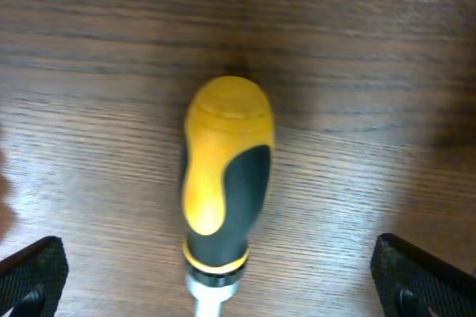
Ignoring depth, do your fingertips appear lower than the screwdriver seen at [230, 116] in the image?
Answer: yes
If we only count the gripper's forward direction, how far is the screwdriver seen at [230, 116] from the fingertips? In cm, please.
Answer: 1.1 centimetres
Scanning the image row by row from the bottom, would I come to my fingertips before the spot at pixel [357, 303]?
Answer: no
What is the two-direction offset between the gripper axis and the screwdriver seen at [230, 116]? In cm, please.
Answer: right: 0.3 centimetres, then up: 3.9 centimetres
